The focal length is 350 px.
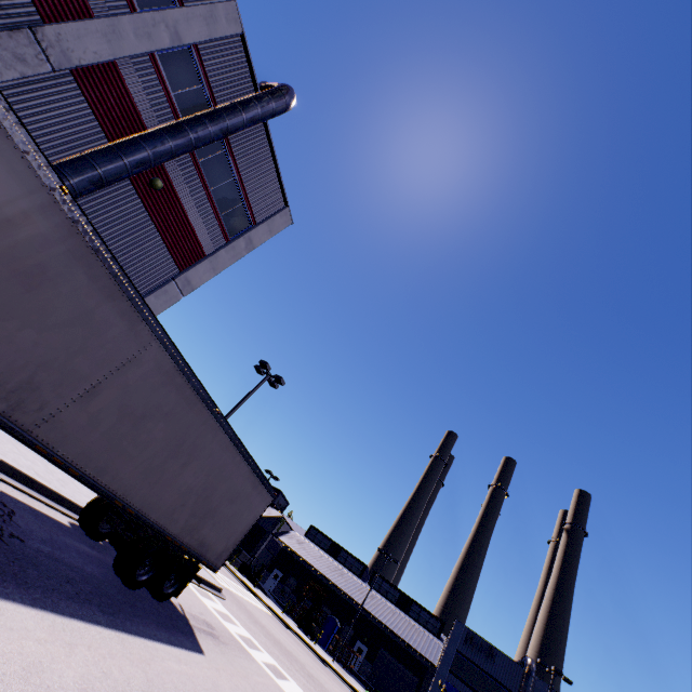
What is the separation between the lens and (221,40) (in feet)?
44.3

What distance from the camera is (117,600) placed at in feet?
23.3

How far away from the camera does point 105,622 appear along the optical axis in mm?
5930

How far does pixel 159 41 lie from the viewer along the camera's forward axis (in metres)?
11.7

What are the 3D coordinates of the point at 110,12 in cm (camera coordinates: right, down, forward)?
(-723, -1025, 1063)

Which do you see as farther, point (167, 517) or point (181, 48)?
point (181, 48)

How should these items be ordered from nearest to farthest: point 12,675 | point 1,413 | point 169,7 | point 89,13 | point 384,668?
1. point 12,675
2. point 1,413
3. point 89,13
4. point 169,7
5. point 384,668

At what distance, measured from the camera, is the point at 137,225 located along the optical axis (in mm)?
13141

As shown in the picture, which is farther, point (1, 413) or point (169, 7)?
point (169, 7)

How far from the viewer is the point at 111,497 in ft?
23.5

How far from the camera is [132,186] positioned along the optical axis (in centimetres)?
1259

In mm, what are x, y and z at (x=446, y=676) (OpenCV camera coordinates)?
(9891, 32668, 34219)

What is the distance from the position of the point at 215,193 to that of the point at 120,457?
489 inches

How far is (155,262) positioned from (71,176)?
464cm

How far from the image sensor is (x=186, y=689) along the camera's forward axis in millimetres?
6098

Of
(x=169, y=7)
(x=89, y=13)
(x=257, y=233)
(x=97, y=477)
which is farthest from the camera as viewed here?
(x=257, y=233)

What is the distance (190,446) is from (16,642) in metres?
4.62

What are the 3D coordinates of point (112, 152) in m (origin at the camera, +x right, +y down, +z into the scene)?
(-6.96, -5.76, 10.33)

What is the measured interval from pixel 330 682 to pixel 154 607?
18.8 m

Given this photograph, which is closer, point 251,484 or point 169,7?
point 251,484

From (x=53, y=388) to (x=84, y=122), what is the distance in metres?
9.93

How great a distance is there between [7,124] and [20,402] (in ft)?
13.0

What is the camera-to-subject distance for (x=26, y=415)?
5.58 metres
